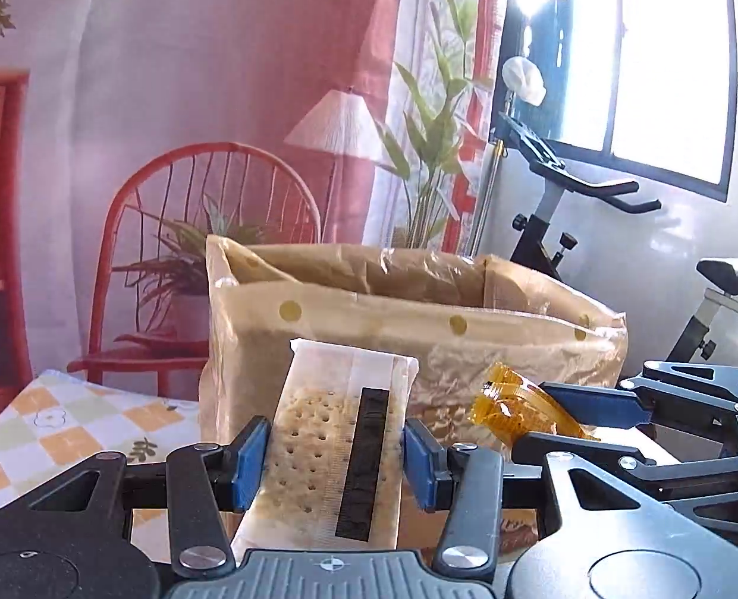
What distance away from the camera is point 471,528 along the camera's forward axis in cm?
6.8

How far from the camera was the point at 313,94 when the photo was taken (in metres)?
0.724

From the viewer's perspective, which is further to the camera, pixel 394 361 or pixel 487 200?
pixel 487 200

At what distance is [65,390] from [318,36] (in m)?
0.694

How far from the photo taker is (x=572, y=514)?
0.070 meters

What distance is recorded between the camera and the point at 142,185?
579mm

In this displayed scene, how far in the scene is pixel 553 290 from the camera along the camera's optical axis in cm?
39.2

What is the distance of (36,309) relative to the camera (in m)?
0.510

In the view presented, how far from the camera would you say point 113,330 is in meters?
0.622

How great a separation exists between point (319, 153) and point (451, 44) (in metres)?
0.467

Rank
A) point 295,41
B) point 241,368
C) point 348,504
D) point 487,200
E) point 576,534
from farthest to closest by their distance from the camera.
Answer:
point 487,200, point 295,41, point 241,368, point 348,504, point 576,534

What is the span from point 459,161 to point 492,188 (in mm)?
698

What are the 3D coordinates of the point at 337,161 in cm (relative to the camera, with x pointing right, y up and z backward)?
(-5.7, 26.0, -81.2)

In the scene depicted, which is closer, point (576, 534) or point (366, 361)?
point (576, 534)

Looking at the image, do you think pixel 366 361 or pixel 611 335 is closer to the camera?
pixel 366 361

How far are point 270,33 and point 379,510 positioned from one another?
2.403 feet

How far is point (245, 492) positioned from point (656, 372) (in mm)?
229

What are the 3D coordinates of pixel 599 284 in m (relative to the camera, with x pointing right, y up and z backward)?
(0.810, 0.060, -1.410)

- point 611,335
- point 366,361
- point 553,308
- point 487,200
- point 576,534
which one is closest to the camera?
point 576,534

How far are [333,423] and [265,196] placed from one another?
0.653 metres

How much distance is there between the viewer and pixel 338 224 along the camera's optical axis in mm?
869

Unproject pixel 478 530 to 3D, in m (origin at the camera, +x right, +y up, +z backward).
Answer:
(0.019, -0.039, -0.067)

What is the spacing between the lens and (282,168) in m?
0.737
